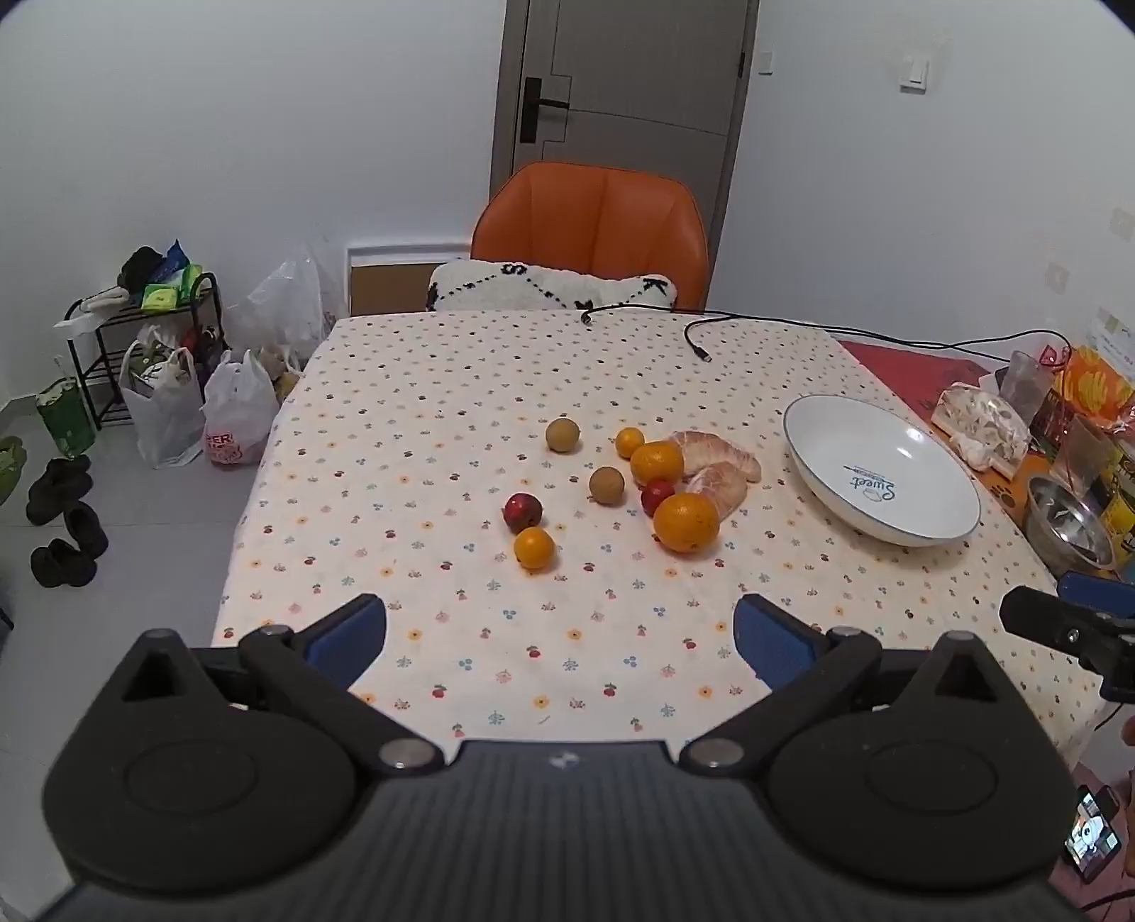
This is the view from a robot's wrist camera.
the dotted cloth/the small round orange fruit @ column 687, row 523 closer to camera	the small round orange fruit
foreground pick, the white plate vs the rack	the white plate
the small round orange fruit @ column 687, row 523 est. width	4.3 cm
